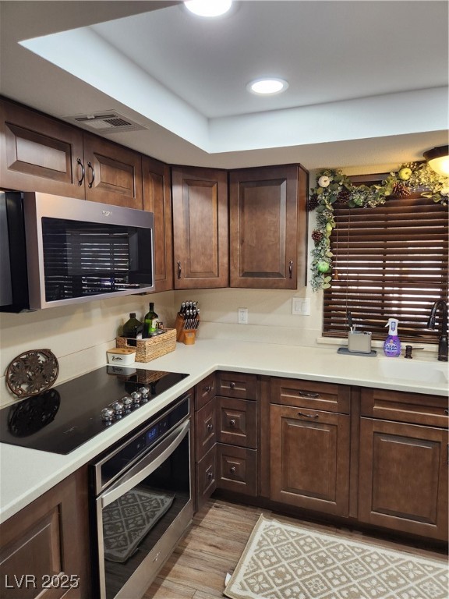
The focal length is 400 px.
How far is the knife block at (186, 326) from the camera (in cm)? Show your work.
Endpoints: (188, 314), (187, 344)
Actual size ~ 22.6 cm
Apparent size = sqrt((188 - 187)**2 + (344 - 314)**2) = 30 px
Distance = focal length * actual size / apparent size = 400 * 22.6 / 30 = 301.3 cm
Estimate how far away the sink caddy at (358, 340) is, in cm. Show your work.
Endpoints: (347, 342), (371, 342)
Actual size ~ 16.1 cm
Apparent size = 371 - 347 = 24 px
Distance = focal length * actual size / apparent size = 400 * 16.1 / 24 = 268.3 cm
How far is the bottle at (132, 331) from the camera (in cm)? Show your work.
Endpoints: (136, 314), (126, 341)
Actual size ~ 18.4 cm
Apparent size = sqrt((136 - 126)**2 + (341 - 314)**2) = 29 px
Distance = focal length * actual size / apparent size = 400 * 18.4 / 29 = 253.8 cm
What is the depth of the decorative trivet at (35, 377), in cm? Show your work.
Endpoints: (5, 373), (58, 373)
Actual size ~ 25.6 cm
Apparent size = 58 - 5 = 53 px
Distance = focal length * actual size / apparent size = 400 * 25.6 / 53 = 193.2 cm
